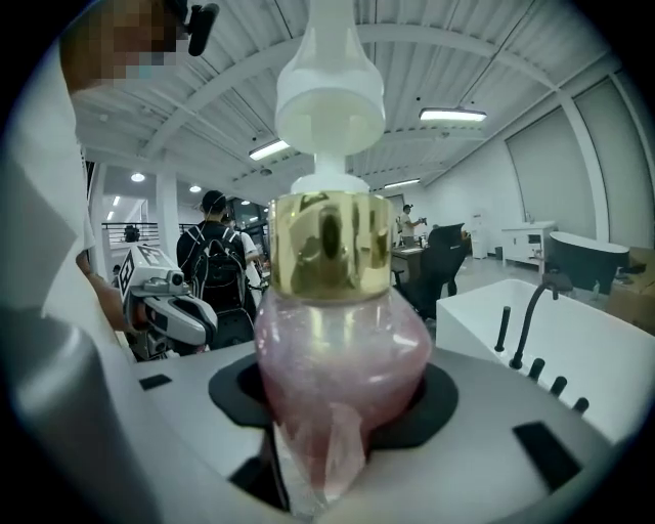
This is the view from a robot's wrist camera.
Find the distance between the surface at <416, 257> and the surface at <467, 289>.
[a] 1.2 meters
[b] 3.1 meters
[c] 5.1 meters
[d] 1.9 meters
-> a
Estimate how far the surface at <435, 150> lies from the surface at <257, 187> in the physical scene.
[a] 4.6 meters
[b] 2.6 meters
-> a
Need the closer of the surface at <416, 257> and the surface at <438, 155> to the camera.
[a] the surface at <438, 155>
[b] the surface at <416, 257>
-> b
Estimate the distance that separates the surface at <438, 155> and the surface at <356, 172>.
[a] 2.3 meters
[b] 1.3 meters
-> a
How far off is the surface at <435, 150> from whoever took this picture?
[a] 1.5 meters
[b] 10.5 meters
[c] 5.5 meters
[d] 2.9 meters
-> d
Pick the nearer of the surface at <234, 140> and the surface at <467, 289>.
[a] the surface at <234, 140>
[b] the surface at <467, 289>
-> a
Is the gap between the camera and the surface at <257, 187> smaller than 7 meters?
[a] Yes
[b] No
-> a
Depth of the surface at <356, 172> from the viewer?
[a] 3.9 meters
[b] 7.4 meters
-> a
